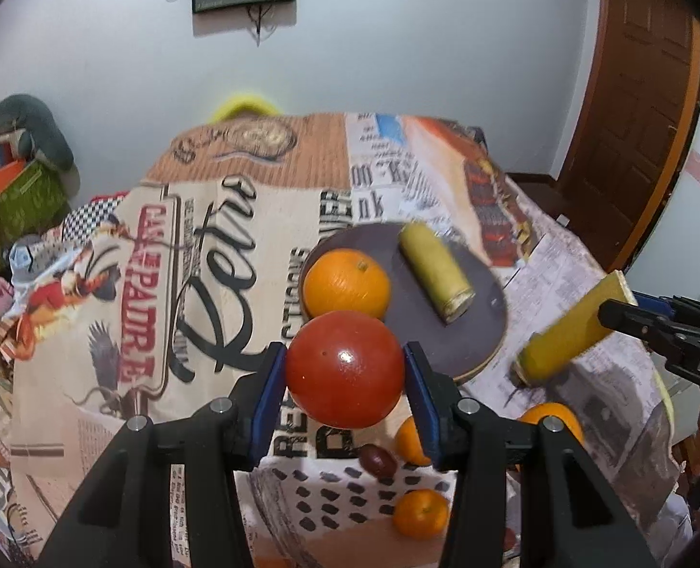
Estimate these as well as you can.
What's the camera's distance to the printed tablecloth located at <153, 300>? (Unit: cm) The depth is 23.9 cm.
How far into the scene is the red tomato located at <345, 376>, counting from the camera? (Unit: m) I'd estimate 0.099 m.
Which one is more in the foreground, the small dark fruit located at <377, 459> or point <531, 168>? The small dark fruit located at <377, 459> is in front.
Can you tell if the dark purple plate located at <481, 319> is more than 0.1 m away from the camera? yes
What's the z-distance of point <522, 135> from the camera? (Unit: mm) It's about 1491 mm away.
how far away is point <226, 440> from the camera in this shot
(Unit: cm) 6.5 cm, roughly.
